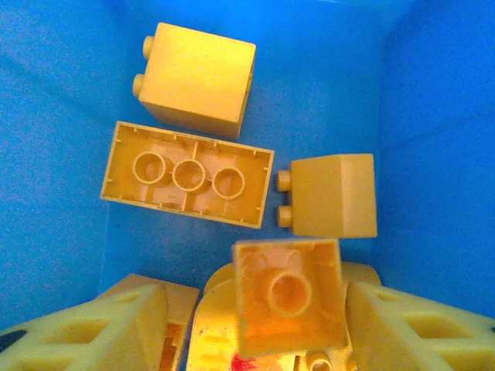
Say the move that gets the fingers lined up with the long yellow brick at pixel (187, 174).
Left 2.9 cm, up 2.1 cm.
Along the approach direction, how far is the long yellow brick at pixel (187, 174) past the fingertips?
Around 4.8 cm.
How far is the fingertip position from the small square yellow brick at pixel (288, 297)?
Around 1.5 cm.
